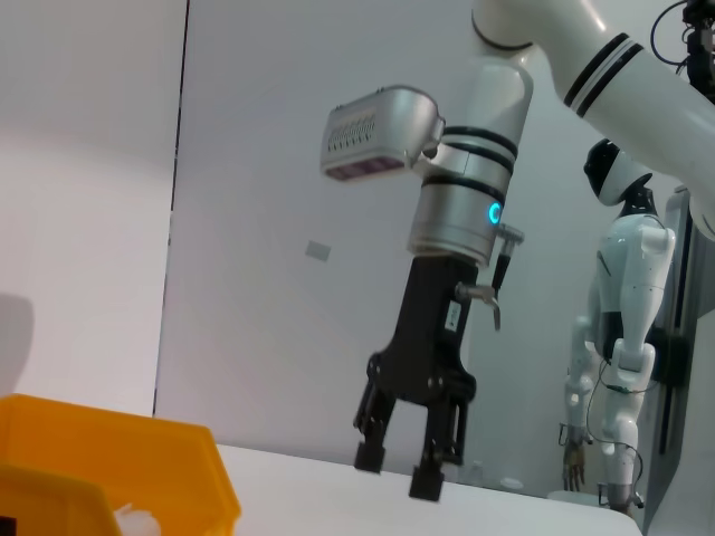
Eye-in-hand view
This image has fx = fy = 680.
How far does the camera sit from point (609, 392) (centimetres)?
Roughly 172.1 centimetres from the viewpoint.

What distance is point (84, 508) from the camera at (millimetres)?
404 millimetres, roughly.

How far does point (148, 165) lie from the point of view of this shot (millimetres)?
Roughly 810 millimetres from the viewpoint.

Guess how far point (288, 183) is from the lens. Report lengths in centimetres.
The camera is 85.4 centimetres from point (288, 183).

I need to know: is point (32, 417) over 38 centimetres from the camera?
yes

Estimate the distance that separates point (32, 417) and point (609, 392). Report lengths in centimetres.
About 148.9 centimetres, straight-line.

